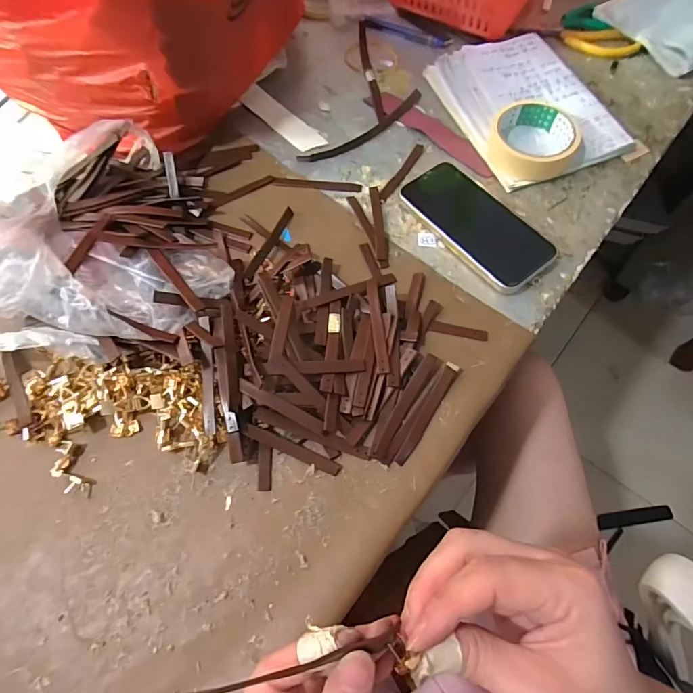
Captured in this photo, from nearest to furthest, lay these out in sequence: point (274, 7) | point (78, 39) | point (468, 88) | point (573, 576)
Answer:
1. point (573, 576)
2. point (78, 39)
3. point (274, 7)
4. point (468, 88)

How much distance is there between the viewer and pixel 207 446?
1.089 feet

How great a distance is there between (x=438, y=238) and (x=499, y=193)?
0.096m

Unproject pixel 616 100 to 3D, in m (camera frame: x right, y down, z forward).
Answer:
(0.328, -0.299, 0.525)

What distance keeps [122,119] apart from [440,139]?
1.095ft

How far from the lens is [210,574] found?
0.305m

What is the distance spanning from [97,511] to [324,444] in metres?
0.176

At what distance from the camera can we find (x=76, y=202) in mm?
407

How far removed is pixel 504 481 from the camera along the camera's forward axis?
0.523 meters

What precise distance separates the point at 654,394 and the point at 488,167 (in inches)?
38.24

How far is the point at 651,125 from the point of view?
504mm

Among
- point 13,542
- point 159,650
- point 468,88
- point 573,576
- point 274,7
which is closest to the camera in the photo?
point 573,576

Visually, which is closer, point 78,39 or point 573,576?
point 573,576

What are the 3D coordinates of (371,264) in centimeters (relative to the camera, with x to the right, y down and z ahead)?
(2.4, -7.9, 41.8)

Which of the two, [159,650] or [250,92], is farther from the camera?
[250,92]

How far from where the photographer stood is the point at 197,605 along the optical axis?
298 mm

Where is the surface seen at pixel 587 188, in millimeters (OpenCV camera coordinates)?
(259, -169, 463)

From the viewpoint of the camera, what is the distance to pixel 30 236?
0.318 meters

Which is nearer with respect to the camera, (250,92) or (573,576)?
(573,576)

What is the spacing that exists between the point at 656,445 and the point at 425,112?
1032 millimetres

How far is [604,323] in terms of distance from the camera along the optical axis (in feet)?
3.968

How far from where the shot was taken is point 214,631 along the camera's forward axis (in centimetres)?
29.1

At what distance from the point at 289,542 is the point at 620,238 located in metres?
1.400
